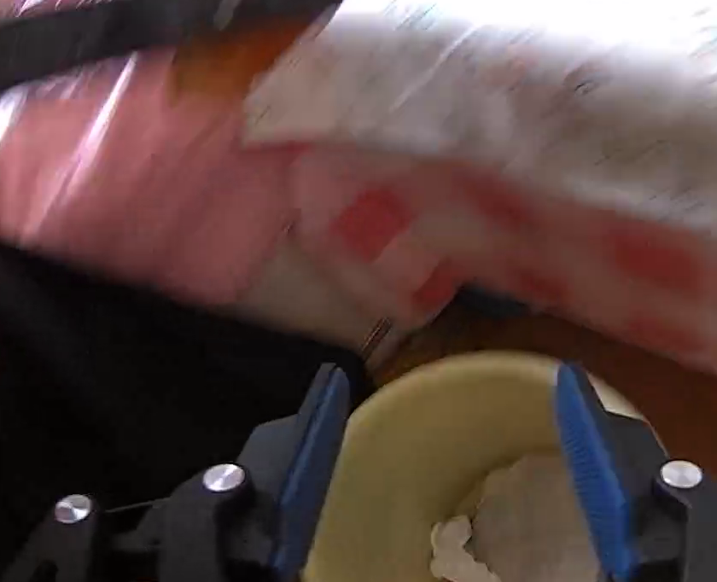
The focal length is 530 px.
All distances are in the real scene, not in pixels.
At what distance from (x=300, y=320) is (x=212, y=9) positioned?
1.132 ft

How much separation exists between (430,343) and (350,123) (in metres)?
0.324

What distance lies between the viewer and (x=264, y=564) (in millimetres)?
71

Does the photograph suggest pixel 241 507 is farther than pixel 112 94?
No

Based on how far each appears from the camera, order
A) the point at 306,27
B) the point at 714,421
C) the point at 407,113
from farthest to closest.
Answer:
the point at 714,421, the point at 407,113, the point at 306,27

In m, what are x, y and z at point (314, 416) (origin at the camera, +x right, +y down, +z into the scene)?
(-0.009, 0.025, 0.104)

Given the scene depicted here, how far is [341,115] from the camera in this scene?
0.292 m

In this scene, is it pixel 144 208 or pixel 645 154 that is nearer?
pixel 645 154

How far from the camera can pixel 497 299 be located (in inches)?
21.23

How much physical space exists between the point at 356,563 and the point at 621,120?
1.037 feet

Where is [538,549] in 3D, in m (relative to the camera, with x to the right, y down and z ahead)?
(0.151, 0.237, 0.412)

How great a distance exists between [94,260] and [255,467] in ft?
0.829

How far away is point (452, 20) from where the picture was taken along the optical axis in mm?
196

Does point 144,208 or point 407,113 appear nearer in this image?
point 407,113

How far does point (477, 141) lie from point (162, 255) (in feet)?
0.681

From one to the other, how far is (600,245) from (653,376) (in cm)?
26.8

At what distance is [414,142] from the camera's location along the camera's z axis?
27.0 cm

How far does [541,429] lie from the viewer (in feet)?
1.257

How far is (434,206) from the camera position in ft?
1.255

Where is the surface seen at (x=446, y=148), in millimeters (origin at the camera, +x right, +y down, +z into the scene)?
(43, -71, 254)

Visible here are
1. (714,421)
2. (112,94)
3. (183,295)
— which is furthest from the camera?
(714,421)

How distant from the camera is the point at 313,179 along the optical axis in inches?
13.87

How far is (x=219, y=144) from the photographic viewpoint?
0.312 meters
